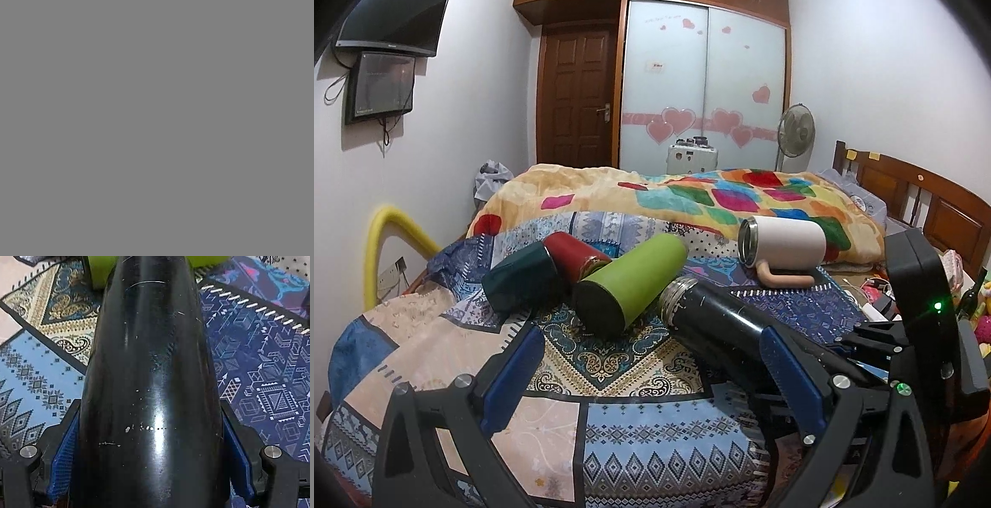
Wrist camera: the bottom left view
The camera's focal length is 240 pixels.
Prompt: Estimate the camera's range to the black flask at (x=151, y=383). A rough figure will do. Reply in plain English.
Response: From where the picture was taken, the black flask at (x=151, y=383) is about 8cm away.

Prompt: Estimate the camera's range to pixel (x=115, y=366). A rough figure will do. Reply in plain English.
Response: From where the picture was taken, pixel (x=115, y=366) is about 9cm away.

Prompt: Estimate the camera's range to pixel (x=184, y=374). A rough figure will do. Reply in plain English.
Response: From where the picture was taken, pixel (x=184, y=374) is about 9cm away.

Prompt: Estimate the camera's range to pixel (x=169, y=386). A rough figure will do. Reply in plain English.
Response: From where the picture was taken, pixel (x=169, y=386) is about 8cm away.

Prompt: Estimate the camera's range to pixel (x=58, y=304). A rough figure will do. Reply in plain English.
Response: From where the picture was taken, pixel (x=58, y=304) is about 22cm away.

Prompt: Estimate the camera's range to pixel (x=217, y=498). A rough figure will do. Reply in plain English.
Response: From where the picture was taken, pixel (x=217, y=498) is about 7cm away.

